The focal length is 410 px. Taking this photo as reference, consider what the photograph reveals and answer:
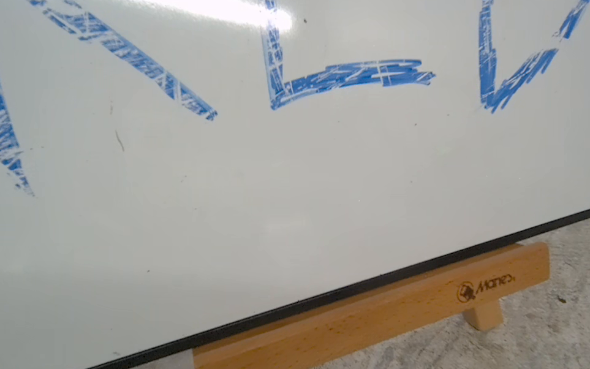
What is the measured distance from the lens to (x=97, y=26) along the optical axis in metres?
0.155

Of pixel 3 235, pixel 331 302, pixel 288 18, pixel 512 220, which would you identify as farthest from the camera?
pixel 512 220

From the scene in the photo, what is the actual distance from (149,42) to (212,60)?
0.98 inches

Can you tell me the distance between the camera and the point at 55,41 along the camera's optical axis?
0.151 meters

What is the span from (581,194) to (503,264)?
3.48 inches

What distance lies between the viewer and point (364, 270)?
20.9cm

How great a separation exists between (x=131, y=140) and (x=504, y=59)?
0.192 meters

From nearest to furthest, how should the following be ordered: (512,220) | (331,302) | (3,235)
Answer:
(3,235) < (331,302) < (512,220)

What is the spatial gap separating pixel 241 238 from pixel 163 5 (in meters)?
0.095

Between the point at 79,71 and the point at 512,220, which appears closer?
the point at 79,71

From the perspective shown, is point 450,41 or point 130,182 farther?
point 450,41

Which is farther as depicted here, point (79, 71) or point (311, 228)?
point (311, 228)

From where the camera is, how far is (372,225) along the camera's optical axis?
0.207m

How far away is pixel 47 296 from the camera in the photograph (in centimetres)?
16.1

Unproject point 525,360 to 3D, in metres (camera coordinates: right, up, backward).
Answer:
(0.133, -0.095, -0.234)

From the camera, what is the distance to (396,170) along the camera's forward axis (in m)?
0.208

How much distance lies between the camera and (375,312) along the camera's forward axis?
191mm

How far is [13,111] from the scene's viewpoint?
14.9cm

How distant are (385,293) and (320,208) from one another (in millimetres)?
49

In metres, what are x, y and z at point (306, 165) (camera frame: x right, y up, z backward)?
(0.005, 0.008, -0.191)

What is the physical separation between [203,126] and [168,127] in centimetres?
1.4

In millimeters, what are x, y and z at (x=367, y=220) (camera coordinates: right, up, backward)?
(36, -17, -206)

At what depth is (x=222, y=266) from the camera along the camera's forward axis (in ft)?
0.603
